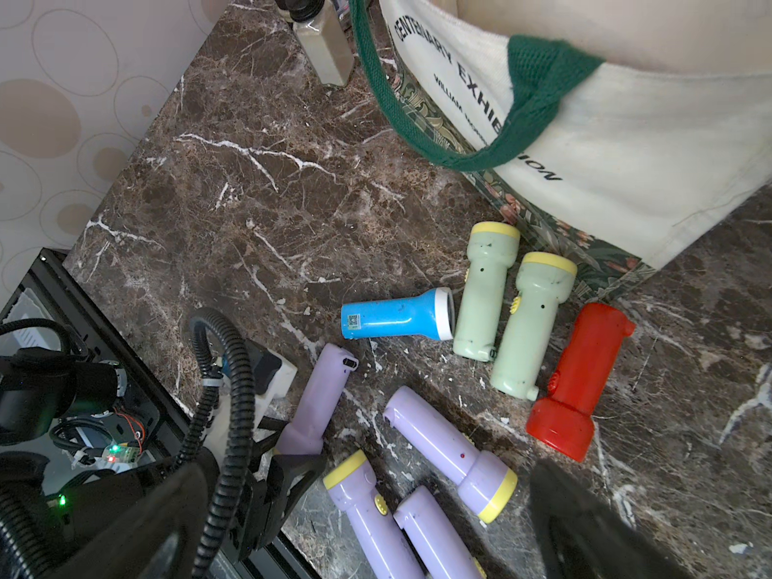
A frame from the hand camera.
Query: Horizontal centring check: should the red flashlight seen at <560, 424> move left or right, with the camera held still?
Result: Left
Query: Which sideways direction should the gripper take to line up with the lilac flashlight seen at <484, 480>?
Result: Right
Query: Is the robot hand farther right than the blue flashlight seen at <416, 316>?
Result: No
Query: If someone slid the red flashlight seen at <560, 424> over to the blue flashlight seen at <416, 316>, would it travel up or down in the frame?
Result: Up
